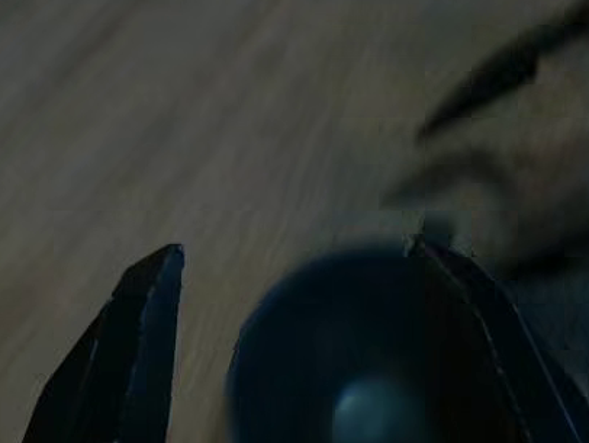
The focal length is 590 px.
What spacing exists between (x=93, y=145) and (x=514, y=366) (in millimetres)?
289

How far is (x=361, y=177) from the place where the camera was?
29.5cm

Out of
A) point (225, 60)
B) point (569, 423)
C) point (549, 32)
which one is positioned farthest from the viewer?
point (225, 60)

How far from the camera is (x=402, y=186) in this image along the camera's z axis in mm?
289

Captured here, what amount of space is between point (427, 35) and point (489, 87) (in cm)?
10.7

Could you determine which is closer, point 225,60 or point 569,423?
point 569,423

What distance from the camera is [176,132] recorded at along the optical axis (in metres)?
0.321

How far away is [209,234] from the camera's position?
28.3 centimetres

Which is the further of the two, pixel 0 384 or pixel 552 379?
pixel 0 384

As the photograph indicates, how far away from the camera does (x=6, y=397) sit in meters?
0.247

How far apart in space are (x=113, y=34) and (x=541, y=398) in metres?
0.363

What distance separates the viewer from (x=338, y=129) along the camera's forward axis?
31.2cm

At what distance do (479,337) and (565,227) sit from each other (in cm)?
21.0

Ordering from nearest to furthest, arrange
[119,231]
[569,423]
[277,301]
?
1. [569,423]
2. [277,301]
3. [119,231]

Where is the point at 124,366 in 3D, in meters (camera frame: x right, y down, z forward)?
(-0.021, 0.018, 0.074)

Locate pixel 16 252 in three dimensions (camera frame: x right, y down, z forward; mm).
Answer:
(-139, 15, 288)

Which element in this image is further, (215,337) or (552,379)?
(215,337)

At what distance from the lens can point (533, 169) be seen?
0.288 metres

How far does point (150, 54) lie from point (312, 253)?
0.577 feet

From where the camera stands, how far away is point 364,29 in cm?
35.3

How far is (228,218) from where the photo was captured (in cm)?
28.8

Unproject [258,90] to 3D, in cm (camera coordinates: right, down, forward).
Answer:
(-2.0, -7.5, 33.3)

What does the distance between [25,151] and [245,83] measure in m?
0.132
